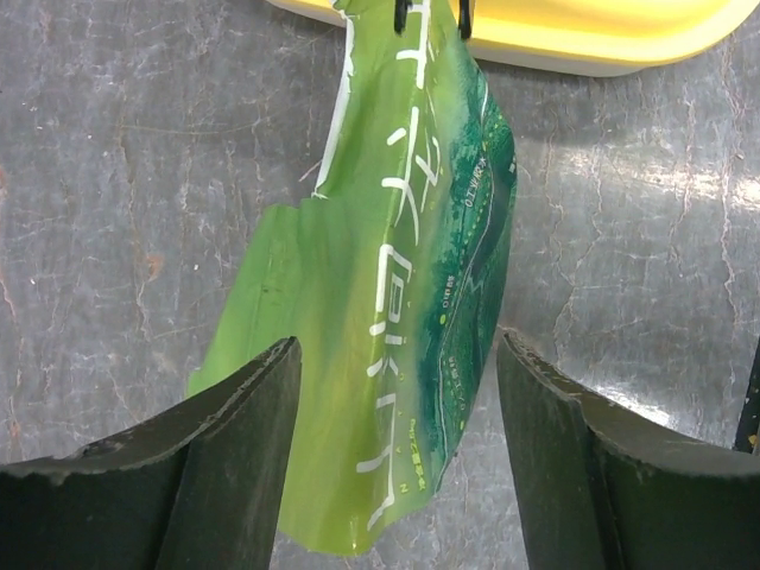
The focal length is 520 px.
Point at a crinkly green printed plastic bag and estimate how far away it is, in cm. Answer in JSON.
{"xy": [371, 278], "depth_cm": 16.4}
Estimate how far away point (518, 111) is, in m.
0.362
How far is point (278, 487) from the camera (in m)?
0.121
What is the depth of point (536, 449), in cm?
10.6
